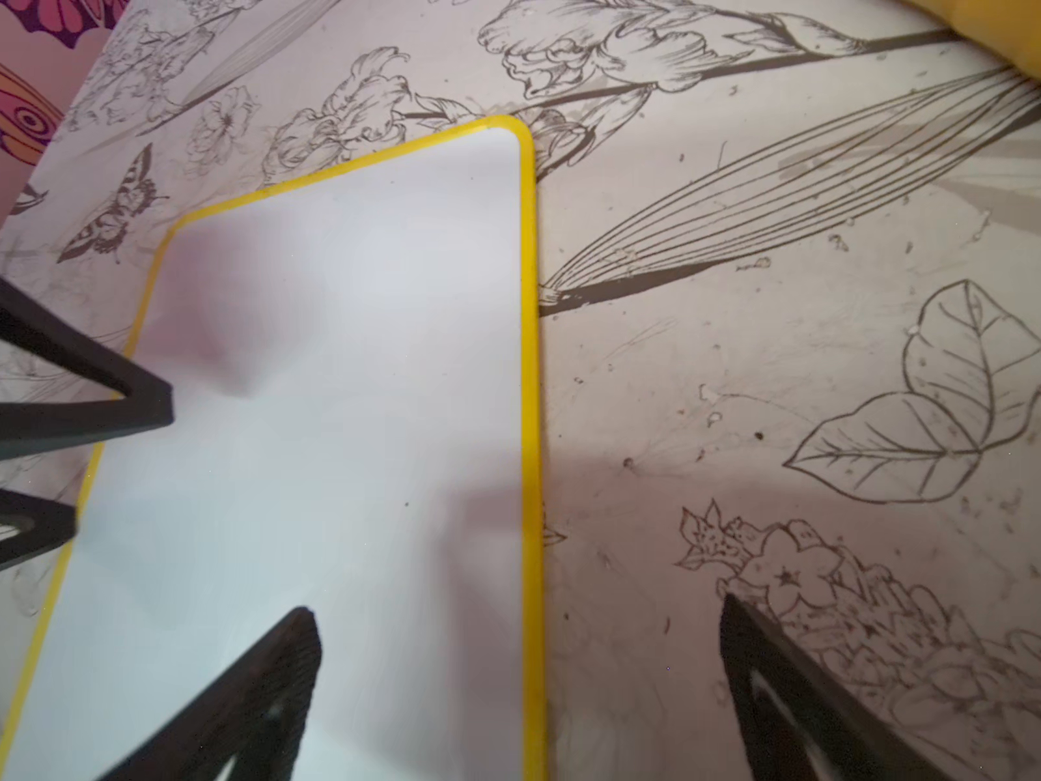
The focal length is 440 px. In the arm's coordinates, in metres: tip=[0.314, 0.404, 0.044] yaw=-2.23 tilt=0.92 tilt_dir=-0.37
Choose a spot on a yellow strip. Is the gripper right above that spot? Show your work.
Yellow strip: at (532, 495)
Going straight down, the gripper lands at: (561, 624)
Gap right in the image ≈ -0.008 m
Gap up in the image ≈ 0.033 m
Image right, in the arm's axes = (cos(yaw), sin(yaw)) = (cos(-2.23), sin(-2.23)) = (-0.612, -0.790)
Image up, in the arm's axes = (-sin(yaw), cos(yaw)) = (0.790, -0.612)
Move = gap right × image right + gap up × image up = -0.008 × (-0.612, -0.790) + 0.033 × (0.790, -0.612) = (0.031, -0.014) m
Target = tip + move = (0.314, 0.404) + (0.031, -0.014) = (0.345, 0.390) m
Distance to move = √(0.031² + (-0.014)²) = 0.034 m
Lined up (within 0.02 m)? 0.034 ≥ 0.02, so no
